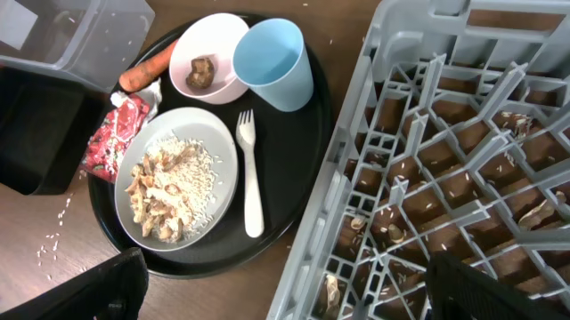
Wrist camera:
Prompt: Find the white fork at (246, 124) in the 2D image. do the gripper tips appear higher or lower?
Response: Lower

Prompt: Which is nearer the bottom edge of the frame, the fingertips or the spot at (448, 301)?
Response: The spot at (448, 301)

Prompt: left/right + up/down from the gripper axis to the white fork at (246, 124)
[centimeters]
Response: Left by 4.7 centimeters / down by 3.9 centimeters

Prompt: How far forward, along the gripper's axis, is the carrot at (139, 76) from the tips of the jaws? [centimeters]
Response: 37.4 centimeters

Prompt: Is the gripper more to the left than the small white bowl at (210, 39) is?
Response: No

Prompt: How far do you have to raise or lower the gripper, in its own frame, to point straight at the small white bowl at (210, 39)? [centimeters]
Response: Up by 5.7 centimeters

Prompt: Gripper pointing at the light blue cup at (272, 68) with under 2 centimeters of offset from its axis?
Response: No

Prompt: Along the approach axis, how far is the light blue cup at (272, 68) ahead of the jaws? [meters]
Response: 0.283 meters

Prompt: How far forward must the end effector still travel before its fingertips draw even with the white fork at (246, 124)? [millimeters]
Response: 274 millimeters

